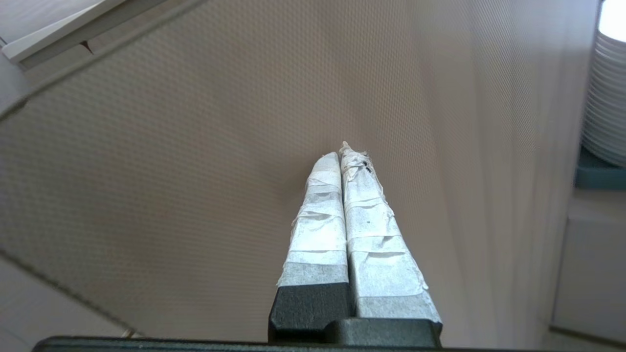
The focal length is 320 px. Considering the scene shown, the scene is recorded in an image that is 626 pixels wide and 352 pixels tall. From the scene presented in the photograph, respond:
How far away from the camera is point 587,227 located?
1.554 ft

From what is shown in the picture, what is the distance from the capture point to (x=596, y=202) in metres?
0.473

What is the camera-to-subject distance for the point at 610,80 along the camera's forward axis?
0.438 metres

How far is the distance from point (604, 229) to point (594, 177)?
0.079 m

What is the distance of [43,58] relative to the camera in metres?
0.796

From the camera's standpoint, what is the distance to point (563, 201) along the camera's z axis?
1.552 ft

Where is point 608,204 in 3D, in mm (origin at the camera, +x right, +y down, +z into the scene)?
(440, 39, 464)

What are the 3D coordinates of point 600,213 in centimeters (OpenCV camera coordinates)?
(42.5, 5.2, 46.1)

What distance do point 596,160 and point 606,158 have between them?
0.013m

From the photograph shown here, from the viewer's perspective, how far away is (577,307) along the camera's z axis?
24.07 inches

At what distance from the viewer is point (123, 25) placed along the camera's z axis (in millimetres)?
574

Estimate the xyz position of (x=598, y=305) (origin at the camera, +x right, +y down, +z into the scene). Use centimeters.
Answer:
(53.3, 23.9, 58.3)

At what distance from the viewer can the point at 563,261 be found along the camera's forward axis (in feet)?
1.765

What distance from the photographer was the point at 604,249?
0.488 m
